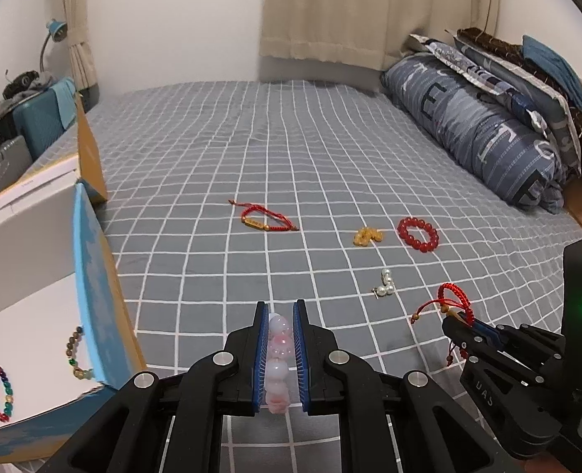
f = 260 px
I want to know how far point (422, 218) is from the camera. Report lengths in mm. 405 millimeters, roughly.
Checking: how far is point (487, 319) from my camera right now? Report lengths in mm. Roughly 258 millimeters.
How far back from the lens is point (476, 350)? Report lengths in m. About 0.128 meters.
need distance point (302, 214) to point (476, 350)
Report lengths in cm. Roughly 29.8 centimeters.
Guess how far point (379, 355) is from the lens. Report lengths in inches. It's roughly 8.7 inches from the lens.
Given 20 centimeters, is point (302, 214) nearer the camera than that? no
